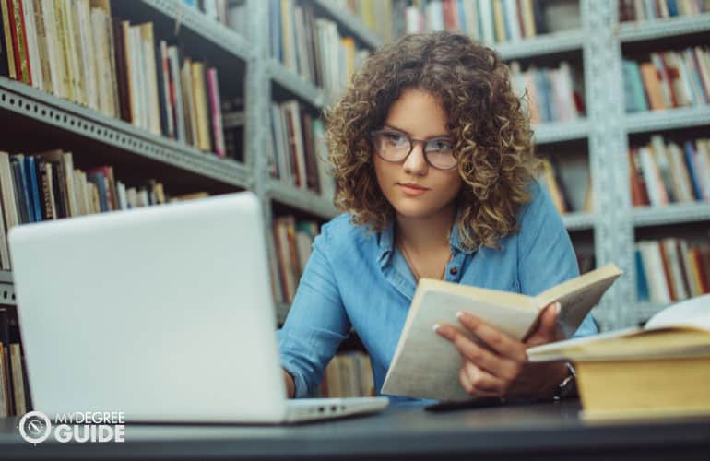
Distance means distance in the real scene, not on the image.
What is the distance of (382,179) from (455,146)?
142 mm

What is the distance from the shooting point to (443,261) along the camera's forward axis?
135 centimetres

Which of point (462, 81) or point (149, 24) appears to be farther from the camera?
point (149, 24)

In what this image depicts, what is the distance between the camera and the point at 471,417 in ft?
2.15

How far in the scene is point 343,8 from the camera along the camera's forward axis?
2.82 meters

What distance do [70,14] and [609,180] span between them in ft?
6.54

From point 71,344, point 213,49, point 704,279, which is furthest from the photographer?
point 704,279

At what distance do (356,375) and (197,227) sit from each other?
188cm

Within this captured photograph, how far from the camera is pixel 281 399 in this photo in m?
0.62

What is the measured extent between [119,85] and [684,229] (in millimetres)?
2285

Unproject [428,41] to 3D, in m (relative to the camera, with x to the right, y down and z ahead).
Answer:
(0.14, -0.35, 1.32)

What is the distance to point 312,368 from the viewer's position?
1.21 m

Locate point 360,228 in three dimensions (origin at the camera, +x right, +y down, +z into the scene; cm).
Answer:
(1, 0, 138)

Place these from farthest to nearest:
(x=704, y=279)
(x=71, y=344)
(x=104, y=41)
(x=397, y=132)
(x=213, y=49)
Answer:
(x=704, y=279) > (x=213, y=49) > (x=104, y=41) > (x=397, y=132) > (x=71, y=344)

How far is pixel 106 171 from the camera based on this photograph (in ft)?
4.99

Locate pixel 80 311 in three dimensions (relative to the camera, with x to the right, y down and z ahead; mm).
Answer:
(-265, 78, 686)

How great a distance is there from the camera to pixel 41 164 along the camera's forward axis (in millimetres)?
1354

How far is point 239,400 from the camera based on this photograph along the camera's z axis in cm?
63

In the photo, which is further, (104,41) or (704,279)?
(704,279)

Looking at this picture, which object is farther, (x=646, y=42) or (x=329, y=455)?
(x=646, y=42)

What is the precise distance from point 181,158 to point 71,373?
112 centimetres

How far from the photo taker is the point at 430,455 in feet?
1.62

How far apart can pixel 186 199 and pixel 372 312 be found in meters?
0.74
